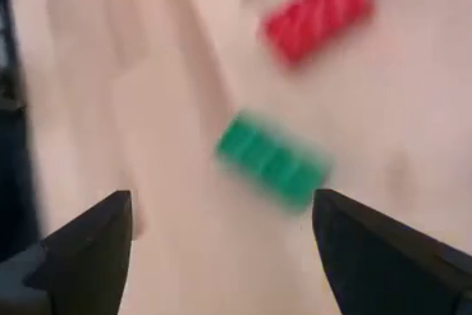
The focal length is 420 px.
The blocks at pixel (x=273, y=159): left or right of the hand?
right
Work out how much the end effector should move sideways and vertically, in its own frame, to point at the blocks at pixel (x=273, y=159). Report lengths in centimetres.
right: 4.2, down: 4.3
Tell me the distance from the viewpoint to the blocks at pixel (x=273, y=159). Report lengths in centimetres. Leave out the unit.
24.3
